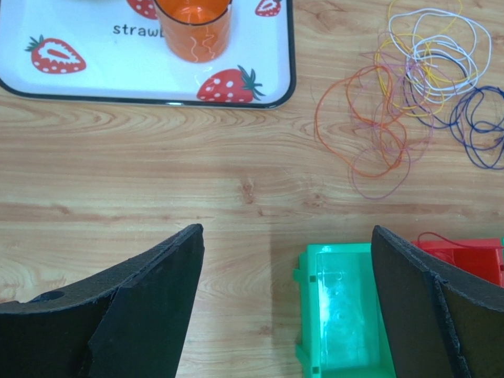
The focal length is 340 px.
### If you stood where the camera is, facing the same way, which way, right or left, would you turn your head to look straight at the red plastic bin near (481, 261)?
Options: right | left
right

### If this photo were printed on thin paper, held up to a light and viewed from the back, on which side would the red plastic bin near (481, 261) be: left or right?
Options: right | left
left

